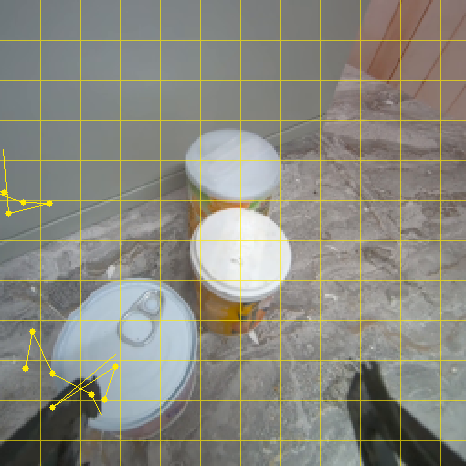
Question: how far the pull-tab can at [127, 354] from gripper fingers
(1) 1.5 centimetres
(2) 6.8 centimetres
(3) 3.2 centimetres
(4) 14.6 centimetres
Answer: (2) 6.8 centimetres

